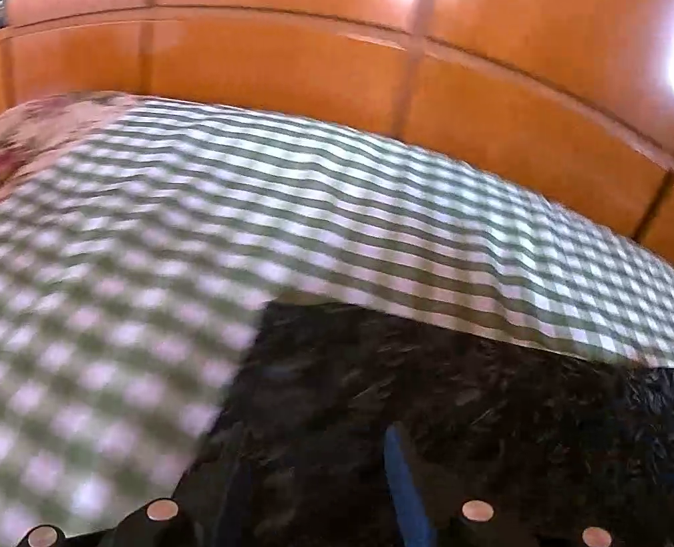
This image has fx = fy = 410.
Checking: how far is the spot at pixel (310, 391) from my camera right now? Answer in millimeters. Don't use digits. one hundred seventy-nine millimetres
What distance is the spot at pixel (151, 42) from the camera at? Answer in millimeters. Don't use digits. five hundred five millimetres
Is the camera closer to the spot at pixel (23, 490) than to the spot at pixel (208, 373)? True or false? true
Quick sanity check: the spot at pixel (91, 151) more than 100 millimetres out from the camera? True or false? true
